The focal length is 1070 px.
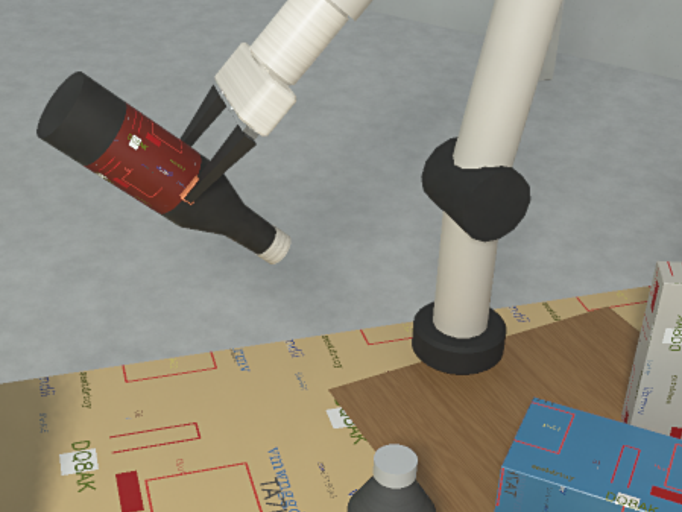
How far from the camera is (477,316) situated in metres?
1.06

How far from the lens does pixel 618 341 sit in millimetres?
1133

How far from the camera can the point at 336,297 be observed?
2.39 meters

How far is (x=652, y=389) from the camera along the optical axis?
961 mm

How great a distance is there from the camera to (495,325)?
1.09 meters

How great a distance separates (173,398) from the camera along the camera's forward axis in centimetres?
103.2
